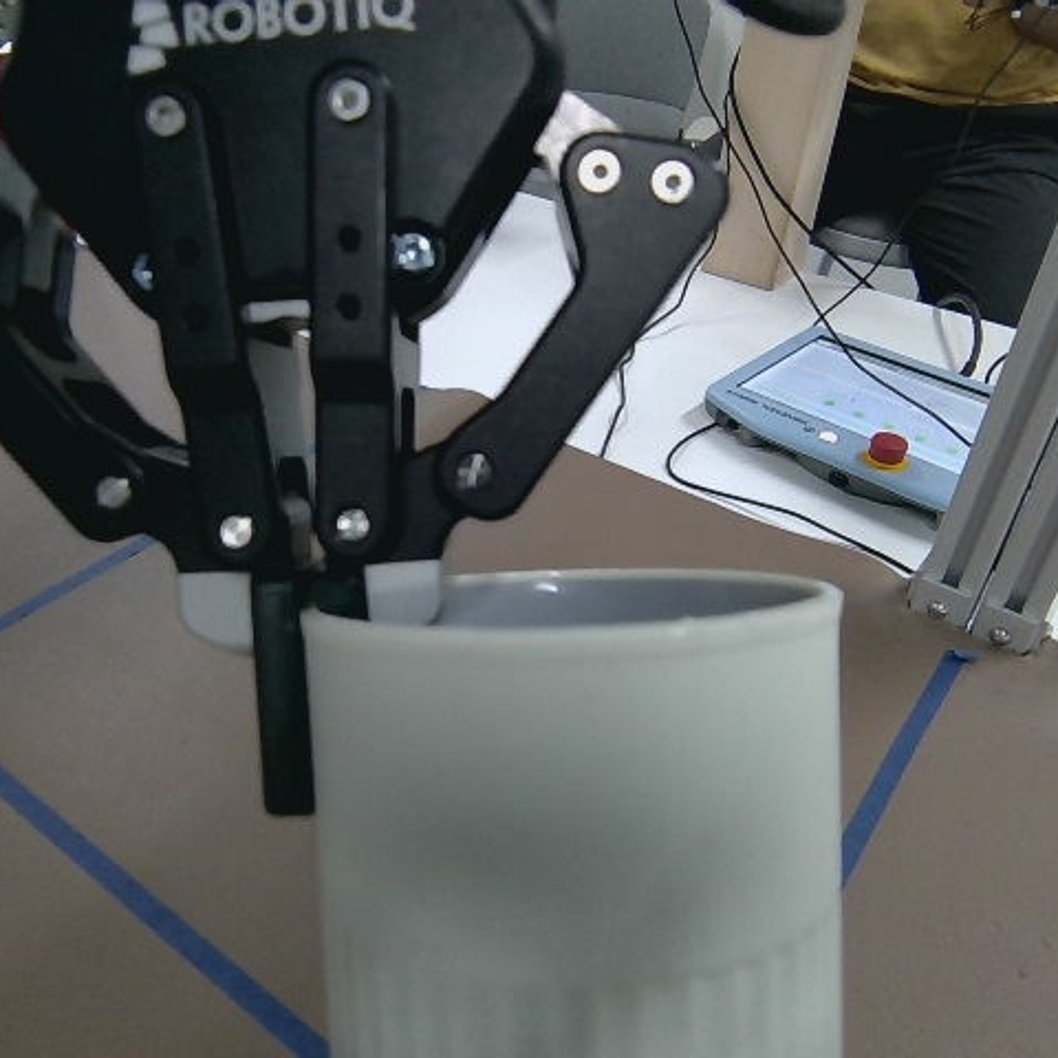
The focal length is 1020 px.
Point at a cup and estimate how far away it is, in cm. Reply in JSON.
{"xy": [578, 772], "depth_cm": 13.1}
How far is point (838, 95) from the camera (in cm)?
113.0
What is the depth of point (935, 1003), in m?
0.377
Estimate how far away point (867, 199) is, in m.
1.488
